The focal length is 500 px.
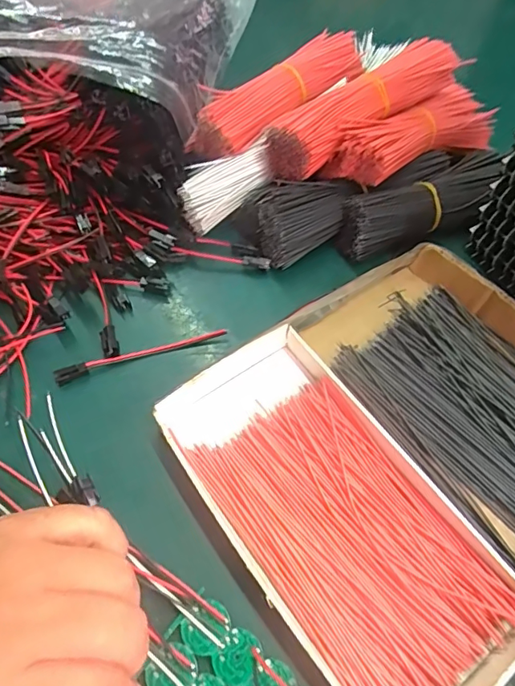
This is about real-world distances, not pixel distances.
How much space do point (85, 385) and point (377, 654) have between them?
0.20 meters

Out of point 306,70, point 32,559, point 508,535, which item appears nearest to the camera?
point 32,559

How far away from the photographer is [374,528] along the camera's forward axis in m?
0.24

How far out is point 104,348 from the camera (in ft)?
0.96

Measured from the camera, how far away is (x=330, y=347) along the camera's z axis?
30.3cm

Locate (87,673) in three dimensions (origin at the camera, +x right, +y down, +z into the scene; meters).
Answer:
(-0.057, 0.110, 0.165)

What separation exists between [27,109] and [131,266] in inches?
5.02

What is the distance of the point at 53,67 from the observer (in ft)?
1.14

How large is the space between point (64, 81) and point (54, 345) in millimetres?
194

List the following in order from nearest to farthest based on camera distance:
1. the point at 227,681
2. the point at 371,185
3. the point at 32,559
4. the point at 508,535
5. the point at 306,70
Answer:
the point at 32,559 < the point at 227,681 < the point at 508,535 < the point at 371,185 < the point at 306,70

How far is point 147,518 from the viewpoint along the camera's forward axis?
0.25m

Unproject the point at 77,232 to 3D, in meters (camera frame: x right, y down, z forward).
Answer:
(-0.118, -0.073, 0.327)

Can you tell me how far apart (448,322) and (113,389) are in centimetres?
20.6

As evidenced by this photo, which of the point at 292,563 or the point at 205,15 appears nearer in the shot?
the point at 292,563

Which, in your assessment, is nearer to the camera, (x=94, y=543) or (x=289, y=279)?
(x=94, y=543)

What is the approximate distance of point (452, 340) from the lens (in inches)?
11.73

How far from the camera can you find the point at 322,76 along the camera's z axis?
358mm

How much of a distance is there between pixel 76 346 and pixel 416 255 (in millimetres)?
221

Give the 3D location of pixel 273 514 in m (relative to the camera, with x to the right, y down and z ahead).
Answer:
(0.008, 0.085, 0.247)

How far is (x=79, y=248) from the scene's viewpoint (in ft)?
1.06

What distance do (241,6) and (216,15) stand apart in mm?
46

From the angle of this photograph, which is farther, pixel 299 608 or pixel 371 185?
pixel 371 185

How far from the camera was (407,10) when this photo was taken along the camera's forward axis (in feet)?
1.77
